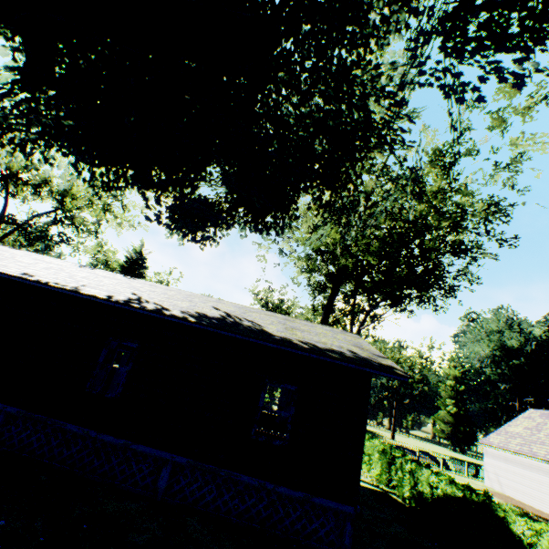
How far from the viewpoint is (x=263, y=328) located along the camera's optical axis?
9.44 meters

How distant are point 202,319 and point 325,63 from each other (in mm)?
9432

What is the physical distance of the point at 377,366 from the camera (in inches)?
312

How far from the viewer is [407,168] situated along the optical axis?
12.7m

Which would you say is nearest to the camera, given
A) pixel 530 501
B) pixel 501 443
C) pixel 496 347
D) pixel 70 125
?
pixel 70 125

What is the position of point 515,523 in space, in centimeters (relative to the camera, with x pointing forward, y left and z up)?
(802, -653, -673)

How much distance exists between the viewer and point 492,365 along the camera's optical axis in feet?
212

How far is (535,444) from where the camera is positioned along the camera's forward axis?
24635mm

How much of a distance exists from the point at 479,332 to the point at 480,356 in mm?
7213

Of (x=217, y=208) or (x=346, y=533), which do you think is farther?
(x=217, y=208)

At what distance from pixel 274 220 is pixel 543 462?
28.2 m

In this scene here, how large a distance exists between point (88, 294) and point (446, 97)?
395 inches

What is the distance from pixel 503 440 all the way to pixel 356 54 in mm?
34404

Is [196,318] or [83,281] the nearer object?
[196,318]

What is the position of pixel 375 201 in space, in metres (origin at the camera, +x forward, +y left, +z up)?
(23.74, -8.25, 5.95)

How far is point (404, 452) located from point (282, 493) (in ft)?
39.6

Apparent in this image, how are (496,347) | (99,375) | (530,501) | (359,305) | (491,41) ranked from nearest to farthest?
(491,41) → (99,375) → (359,305) → (530,501) → (496,347)

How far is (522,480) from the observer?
2416 cm

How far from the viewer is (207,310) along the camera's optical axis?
1042cm

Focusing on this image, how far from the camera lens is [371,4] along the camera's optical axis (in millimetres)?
9495

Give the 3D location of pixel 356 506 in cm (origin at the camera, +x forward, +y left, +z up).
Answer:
(772, -213, -603)

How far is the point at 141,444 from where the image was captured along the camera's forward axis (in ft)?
26.6

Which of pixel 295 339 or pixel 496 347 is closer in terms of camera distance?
pixel 295 339
